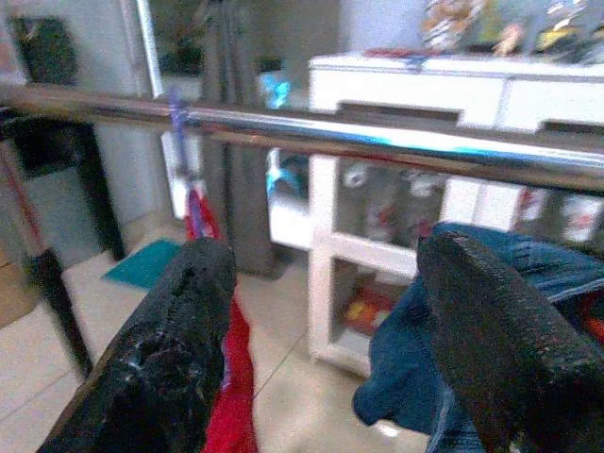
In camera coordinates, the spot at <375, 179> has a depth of 0.806 m.
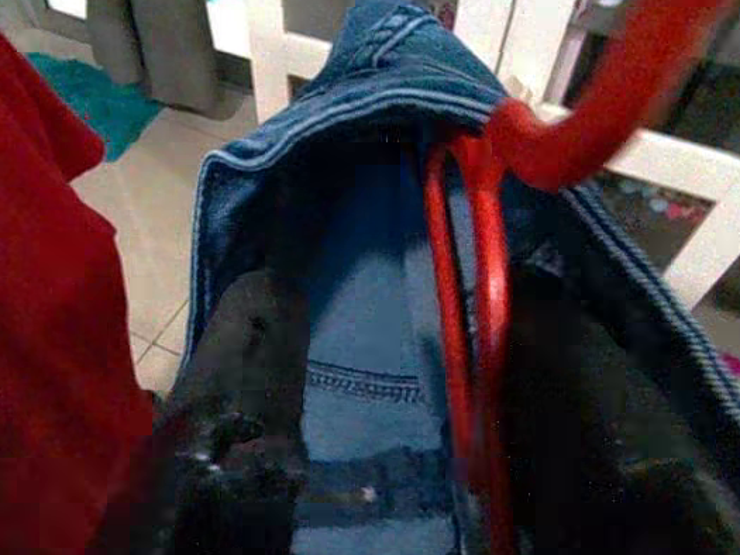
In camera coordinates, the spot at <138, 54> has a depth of 1.191 m.
